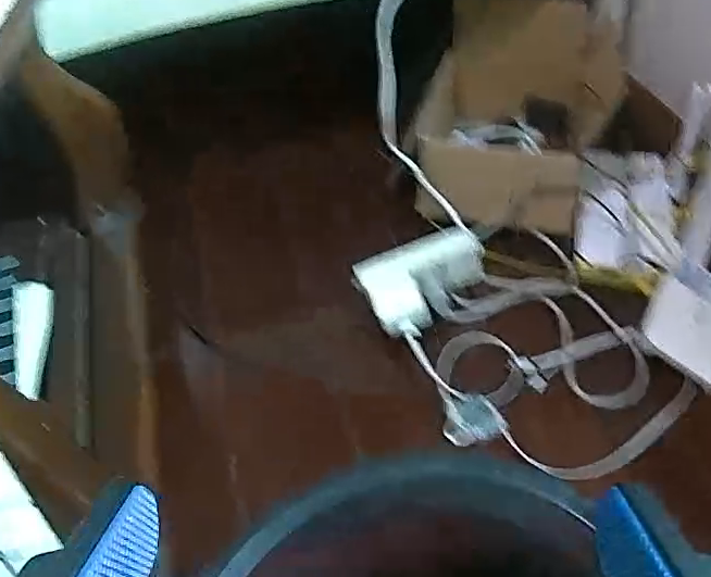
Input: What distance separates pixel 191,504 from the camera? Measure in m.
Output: The z-distance from the camera to pixel 191,504 is 0.590 m.
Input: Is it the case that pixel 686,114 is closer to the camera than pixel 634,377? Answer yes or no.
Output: No.
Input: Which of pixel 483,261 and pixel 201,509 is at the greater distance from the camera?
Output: Of pixel 483,261 and pixel 201,509, the one sitting further away is pixel 483,261.
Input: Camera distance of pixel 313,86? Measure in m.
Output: Relative to the camera, pixel 313,86 sits at a depth of 1.124 m.
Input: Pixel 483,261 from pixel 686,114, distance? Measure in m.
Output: The distance of pixel 483,261 from pixel 686,114 is about 0.386 m.
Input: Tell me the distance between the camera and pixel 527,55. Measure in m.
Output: The picture puts pixel 527,55 at a depth of 0.901 m.
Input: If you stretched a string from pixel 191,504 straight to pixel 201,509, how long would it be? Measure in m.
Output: The direct distance between pixel 191,504 and pixel 201,509 works out to 0.011 m.
